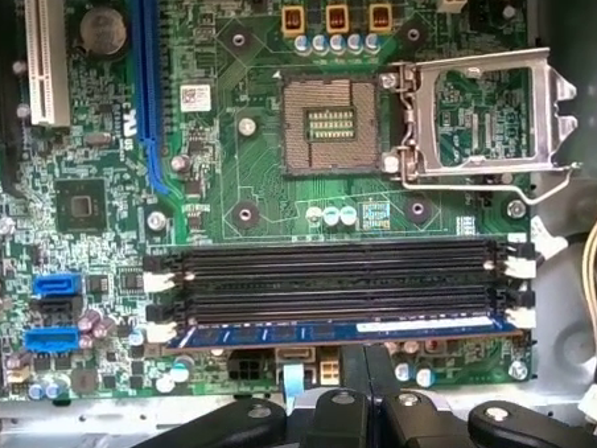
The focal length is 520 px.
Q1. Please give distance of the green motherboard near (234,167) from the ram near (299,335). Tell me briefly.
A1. Approximately 77 millimetres.

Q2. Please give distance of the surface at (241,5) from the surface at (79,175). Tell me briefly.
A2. Approximately 101 millimetres.

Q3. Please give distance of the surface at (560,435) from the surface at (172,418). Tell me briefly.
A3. Approximately 188 millimetres.

